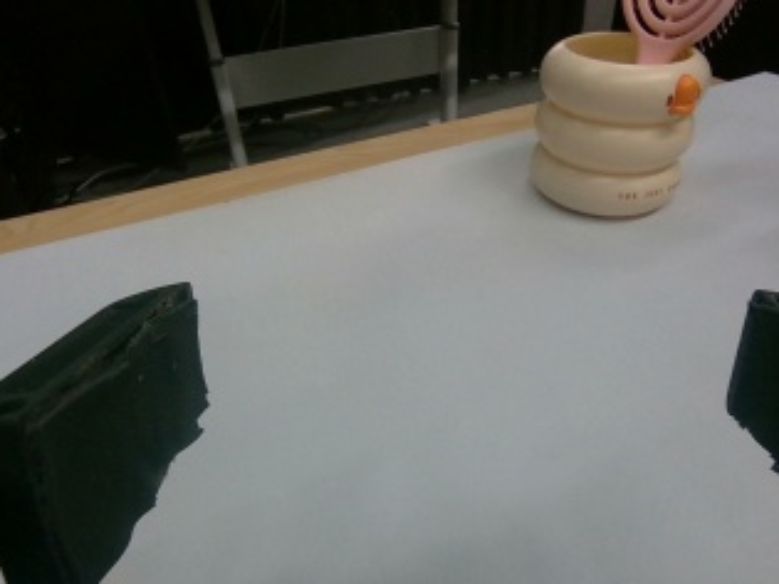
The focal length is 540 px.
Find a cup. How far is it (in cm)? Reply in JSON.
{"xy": [614, 115], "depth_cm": 31.6}
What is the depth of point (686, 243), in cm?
33.7
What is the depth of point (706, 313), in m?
0.286
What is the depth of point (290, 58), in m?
1.622
